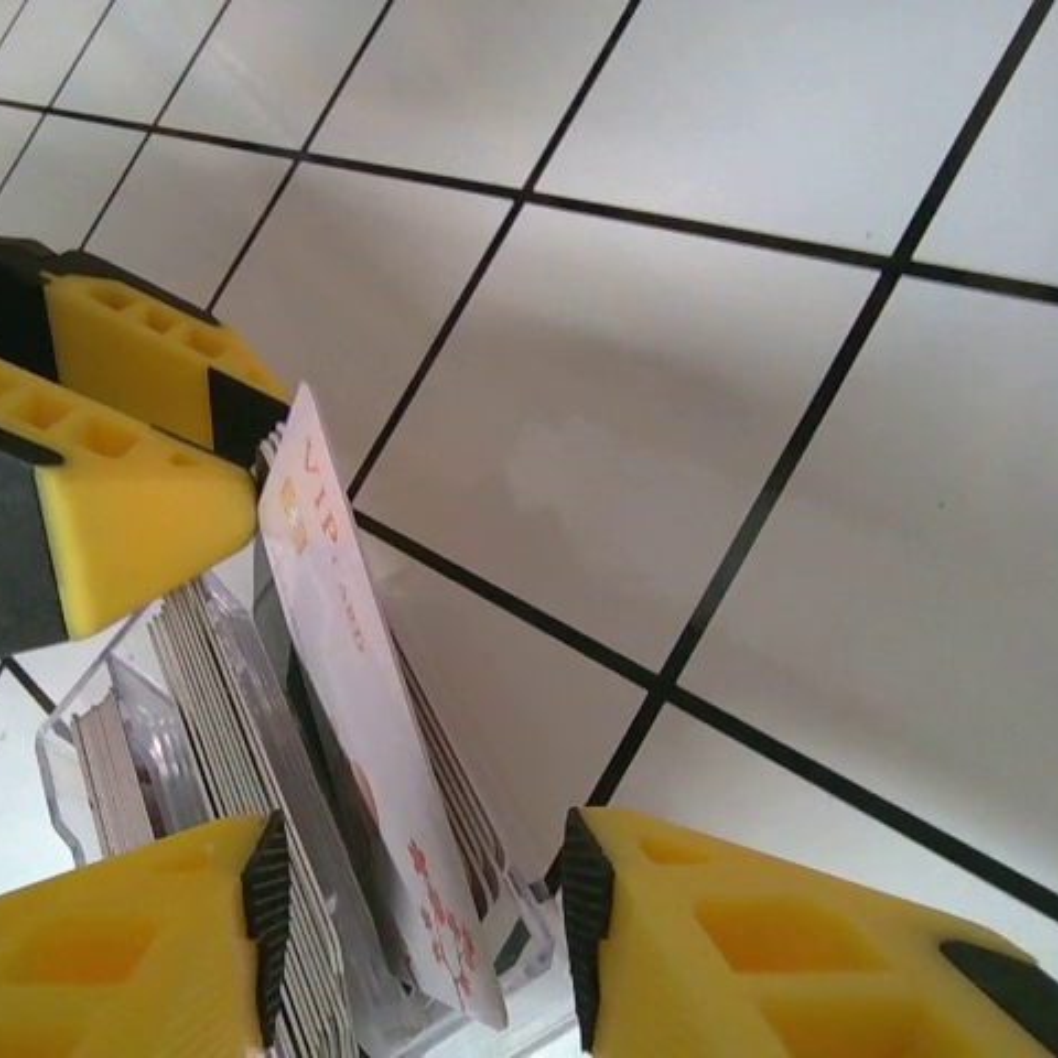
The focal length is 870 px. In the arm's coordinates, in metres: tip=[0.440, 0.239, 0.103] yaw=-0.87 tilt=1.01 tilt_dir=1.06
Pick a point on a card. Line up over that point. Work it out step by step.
Card: pixel (307, 523)
Going straight down, the gripper lands at: (664, 897)
Offset right in the image: about -0.028 m
Offset up in the image: about 0.054 m
Image right, in the arm's axes = (cos(yaw), sin(yaw)) = (cos(-0.87), sin(-0.87)) = (0.645, -0.764)
Image up, in the arm's axes = (-sin(yaw), cos(yaw)) = (0.764, 0.645)
Move = offset right * image right + offset up * image up = -0.028 * (0.645, -0.764) + 0.054 * (0.764, 0.645) = (0.023, 0.056) m
New position = tip + move = (0.440, 0.239) + (0.023, 0.056) = (0.463, 0.295) m
Distance to move = sqrt(0.023^2 + 0.056^2) = 0.061 m
Lined up already (within 0.02 m)? 0.061 >= 0.02, so no
